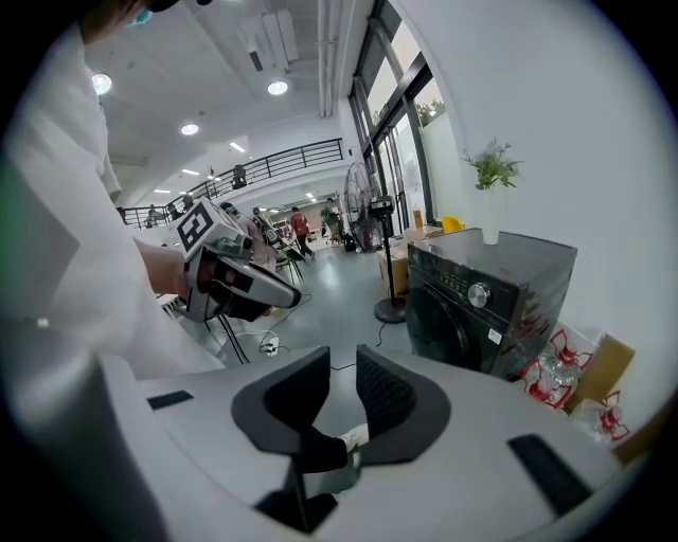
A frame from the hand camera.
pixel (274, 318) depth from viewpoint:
1.95 m
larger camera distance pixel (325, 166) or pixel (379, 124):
pixel (325, 166)
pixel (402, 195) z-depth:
2.63 m
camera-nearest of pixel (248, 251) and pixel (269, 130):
pixel (248, 251)
